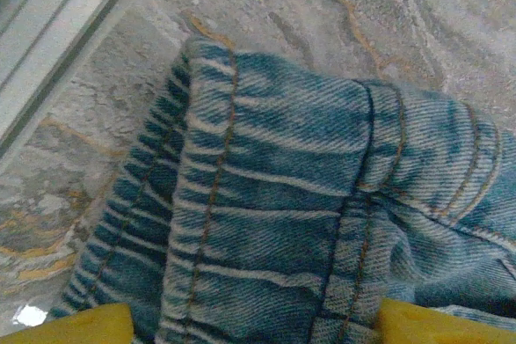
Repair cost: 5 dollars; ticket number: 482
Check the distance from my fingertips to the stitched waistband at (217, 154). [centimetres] 4.5 cm.
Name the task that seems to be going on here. Handling or folding a denim garment
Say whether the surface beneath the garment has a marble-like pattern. Yes, the surface has a marble-like pattern with veins.
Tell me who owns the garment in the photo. I can't tell who owns it from the photo.
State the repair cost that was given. 5 dollars
